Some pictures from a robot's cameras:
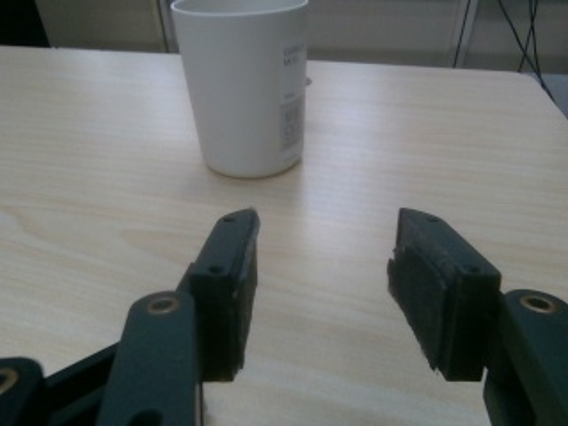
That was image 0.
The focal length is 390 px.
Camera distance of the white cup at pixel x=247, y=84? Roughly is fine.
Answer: 8 inches
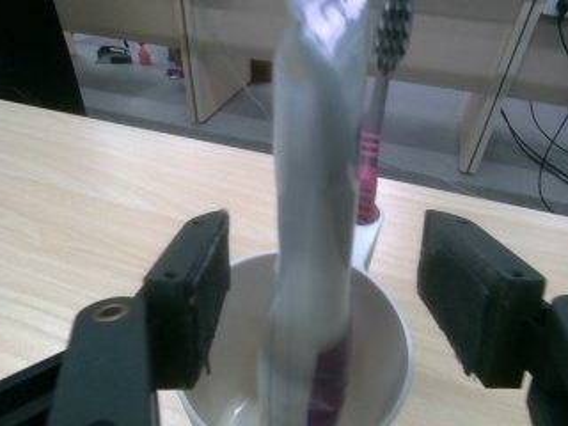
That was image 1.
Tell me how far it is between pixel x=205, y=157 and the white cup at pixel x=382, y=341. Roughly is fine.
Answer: 11 inches
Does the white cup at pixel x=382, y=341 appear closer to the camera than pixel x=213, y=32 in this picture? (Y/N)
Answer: Y
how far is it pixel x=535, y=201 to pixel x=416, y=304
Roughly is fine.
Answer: 56 inches
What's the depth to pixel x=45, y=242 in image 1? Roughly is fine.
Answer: 11 inches
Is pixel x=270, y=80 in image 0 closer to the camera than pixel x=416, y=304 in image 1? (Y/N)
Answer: Y
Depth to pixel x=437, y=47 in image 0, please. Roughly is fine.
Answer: 57 inches
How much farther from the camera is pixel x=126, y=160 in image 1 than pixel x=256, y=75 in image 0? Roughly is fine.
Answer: 7 inches
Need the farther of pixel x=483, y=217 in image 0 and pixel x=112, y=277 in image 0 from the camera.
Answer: pixel x=483, y=217 in image 0
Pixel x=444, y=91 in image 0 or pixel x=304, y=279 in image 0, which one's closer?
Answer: pixel x=304, y=279 in image 0
